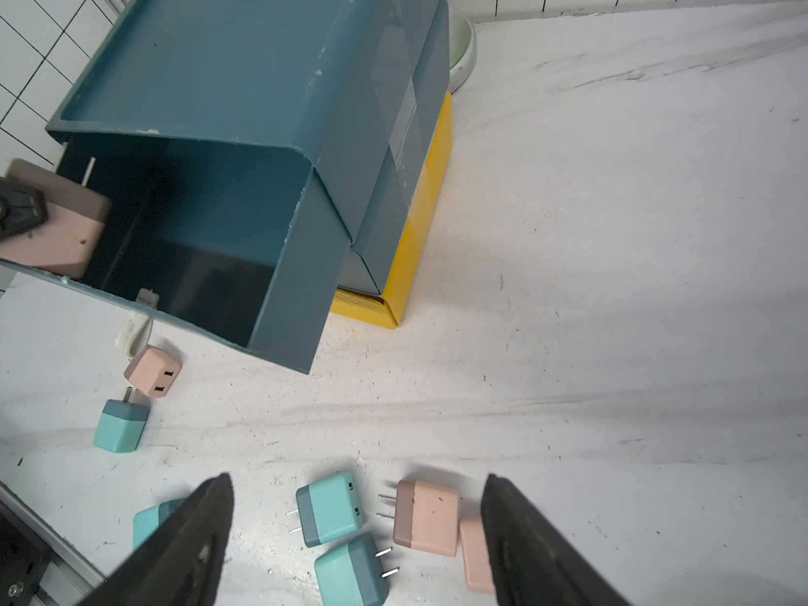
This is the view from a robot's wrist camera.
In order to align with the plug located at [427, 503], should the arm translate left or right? Right
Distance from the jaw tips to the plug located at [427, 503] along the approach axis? 103 mm
